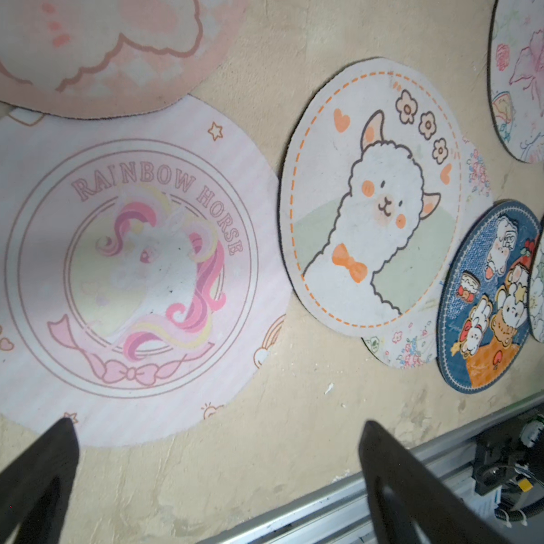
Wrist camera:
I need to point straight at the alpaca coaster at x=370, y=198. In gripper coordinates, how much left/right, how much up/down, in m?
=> 0.10 m right and 0.03 m up
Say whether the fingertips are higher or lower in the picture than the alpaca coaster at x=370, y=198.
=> lower
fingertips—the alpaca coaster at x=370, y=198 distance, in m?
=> about 0.18 m
